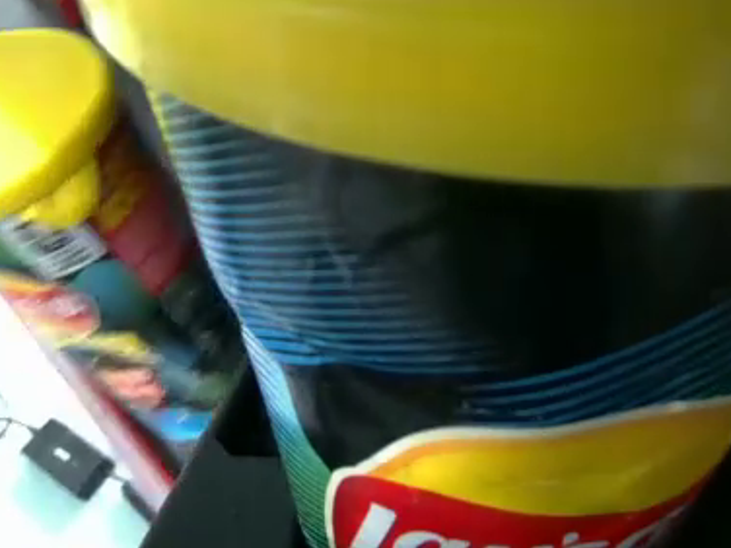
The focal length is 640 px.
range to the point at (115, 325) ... 213 mm
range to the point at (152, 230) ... 200 mm
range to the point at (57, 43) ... 185 mm
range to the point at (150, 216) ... 197 mm
